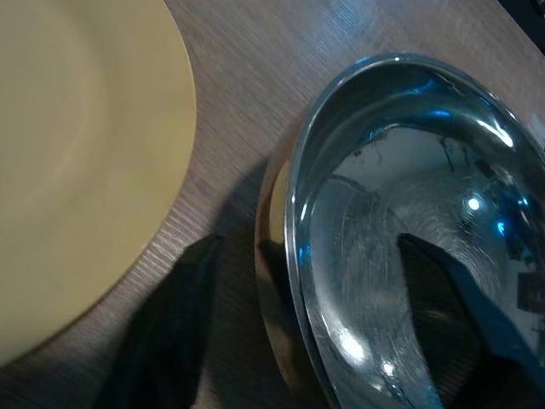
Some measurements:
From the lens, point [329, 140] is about 140 millimeters away.
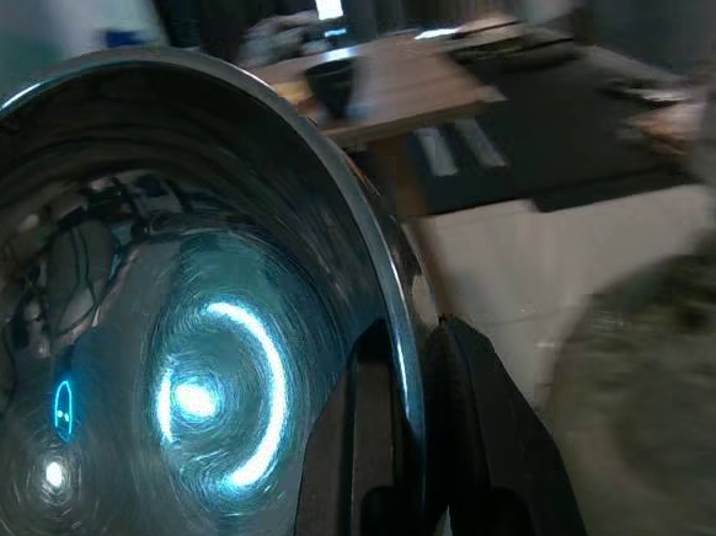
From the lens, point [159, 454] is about 143 millimeters away.
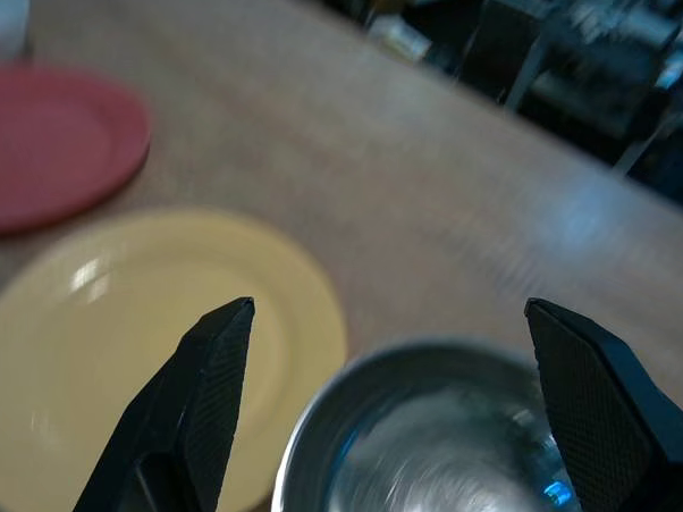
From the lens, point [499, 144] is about 516 millimeters away.
